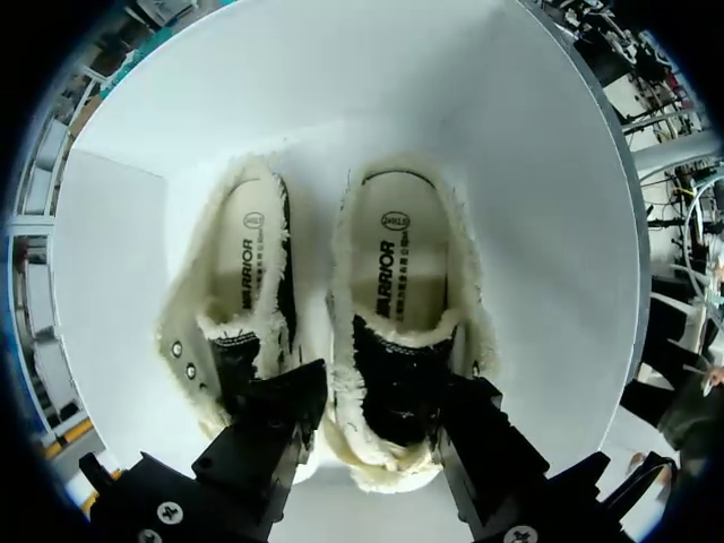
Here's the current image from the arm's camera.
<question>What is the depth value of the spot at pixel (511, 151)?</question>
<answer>I'd say 17.6 centimetres.</answer>
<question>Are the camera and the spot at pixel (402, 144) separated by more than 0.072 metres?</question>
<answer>yes</answer>
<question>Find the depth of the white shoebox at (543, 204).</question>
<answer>About 18.1 centimetres.</answer>
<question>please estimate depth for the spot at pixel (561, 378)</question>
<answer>Approximately 19.9 centimetres.</answer>
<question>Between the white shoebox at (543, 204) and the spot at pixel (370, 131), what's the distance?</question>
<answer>That's roughly 17.7 centimetres.</answer>
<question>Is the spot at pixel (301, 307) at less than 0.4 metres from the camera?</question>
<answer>yes</answer>
